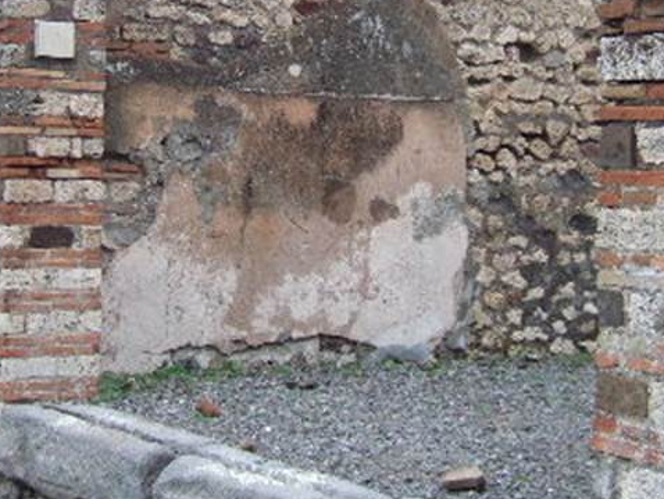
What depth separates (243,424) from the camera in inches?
267

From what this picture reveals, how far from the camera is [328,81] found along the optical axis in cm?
837

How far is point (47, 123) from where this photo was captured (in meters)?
6.93

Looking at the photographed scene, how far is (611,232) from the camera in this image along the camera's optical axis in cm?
401

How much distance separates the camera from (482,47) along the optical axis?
29.3 ft

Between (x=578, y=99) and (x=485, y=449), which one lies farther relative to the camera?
(x=578, y=99)

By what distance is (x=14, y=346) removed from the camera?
6906 millimetres

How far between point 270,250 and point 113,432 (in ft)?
7.06

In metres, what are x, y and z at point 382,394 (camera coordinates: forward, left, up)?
(7.73, -0.27, -0.76)

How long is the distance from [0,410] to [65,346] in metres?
0.43

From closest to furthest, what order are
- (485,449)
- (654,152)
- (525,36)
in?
1. (654,152)
2. (485,449)
3. (525,36)

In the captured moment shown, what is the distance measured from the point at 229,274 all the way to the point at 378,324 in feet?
3.40

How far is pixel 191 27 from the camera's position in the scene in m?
7.92

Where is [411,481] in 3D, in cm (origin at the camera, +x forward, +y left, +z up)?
(577, -31, -91)

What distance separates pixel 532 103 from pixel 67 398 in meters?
3.69

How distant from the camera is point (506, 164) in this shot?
29.7ft

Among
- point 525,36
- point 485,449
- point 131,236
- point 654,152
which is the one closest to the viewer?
point 654,152

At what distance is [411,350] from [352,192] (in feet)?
3.42

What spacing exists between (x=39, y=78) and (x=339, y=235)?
2.24 m

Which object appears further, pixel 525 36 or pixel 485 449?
pixel 525 36

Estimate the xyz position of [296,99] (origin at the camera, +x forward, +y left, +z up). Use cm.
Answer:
(828, 20, 86)

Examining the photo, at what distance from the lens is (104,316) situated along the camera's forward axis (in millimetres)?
7646

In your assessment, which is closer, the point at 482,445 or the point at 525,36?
the point at 482,445
